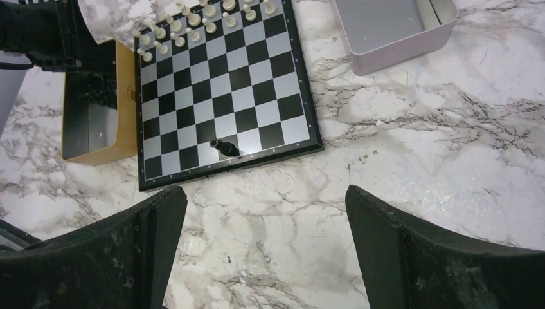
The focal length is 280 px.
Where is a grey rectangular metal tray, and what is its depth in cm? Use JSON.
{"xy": [392, 30], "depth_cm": 35.5}
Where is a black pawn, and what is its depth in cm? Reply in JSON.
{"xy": [225, 147], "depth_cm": 37.3}
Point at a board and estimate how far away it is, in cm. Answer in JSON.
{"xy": [223, 89], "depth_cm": 40.1}
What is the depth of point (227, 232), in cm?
37.5
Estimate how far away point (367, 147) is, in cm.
33.8
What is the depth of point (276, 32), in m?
0.39
